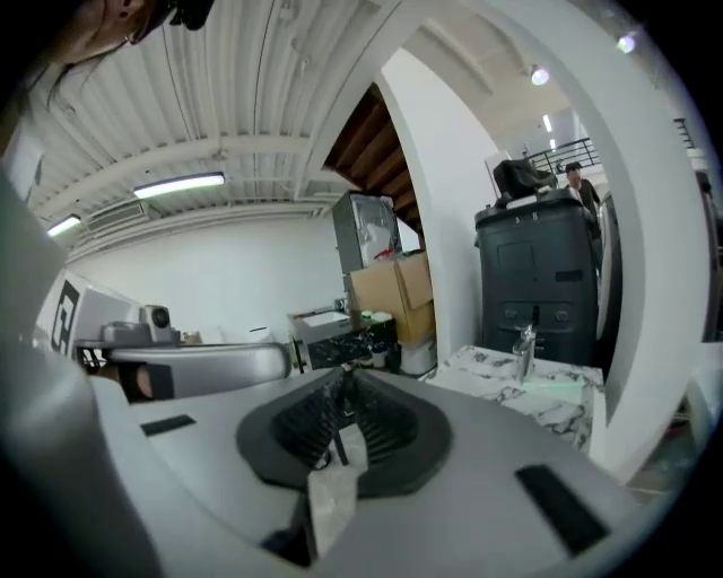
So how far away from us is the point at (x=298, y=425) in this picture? 0.06 m
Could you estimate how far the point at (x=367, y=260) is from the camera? 1.60 m
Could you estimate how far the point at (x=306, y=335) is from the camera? 0.83 m
